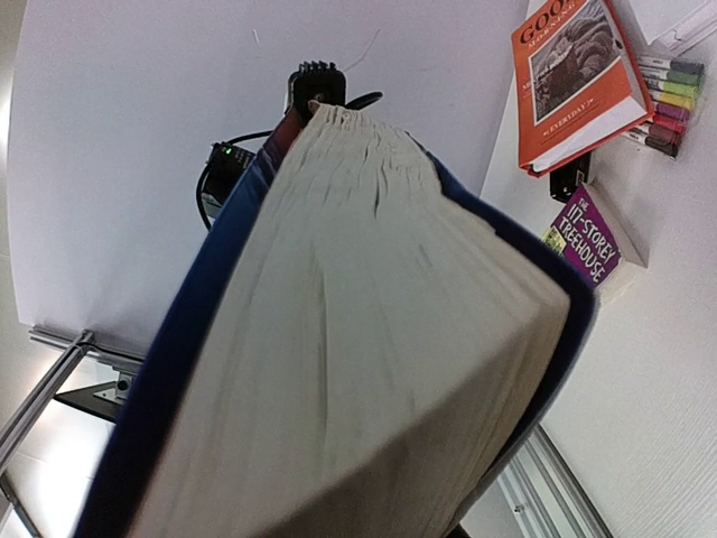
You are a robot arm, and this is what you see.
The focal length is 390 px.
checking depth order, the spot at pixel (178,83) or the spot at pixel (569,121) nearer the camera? the spot at pixel (569,121)
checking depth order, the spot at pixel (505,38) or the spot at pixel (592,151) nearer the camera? the spot at pixel (592,151)
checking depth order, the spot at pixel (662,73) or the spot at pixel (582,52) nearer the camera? the spot at pixel (662,73)
